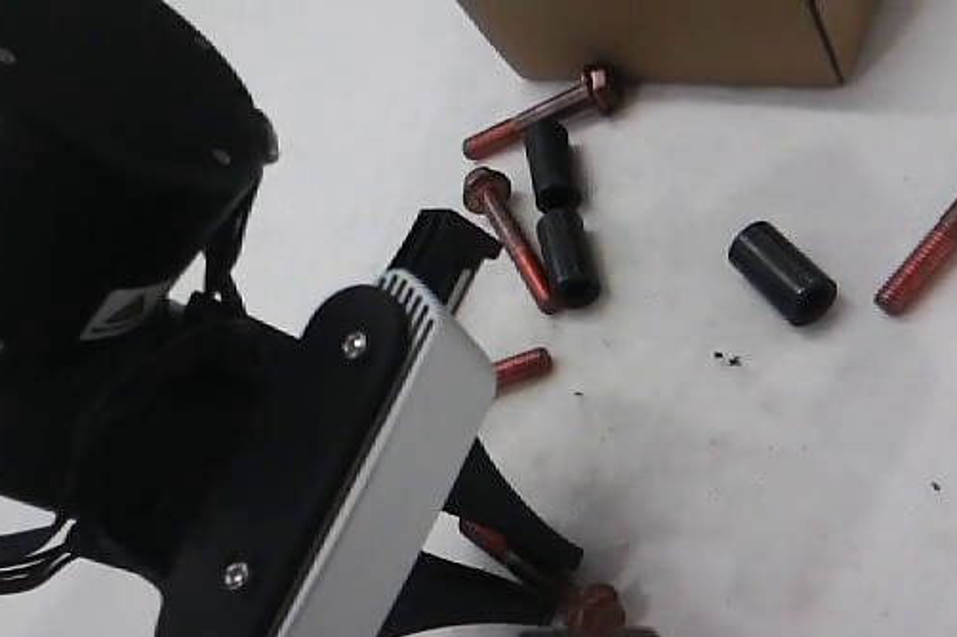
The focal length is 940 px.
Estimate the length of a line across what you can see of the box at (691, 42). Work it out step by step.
True span ~ 14.3 cm
Edges: (492, 42), (862, 42)
Span in the image = 862 - 492 = 370 px
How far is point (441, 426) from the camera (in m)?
0.172
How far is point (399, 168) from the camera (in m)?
0.412
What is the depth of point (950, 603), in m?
0.241
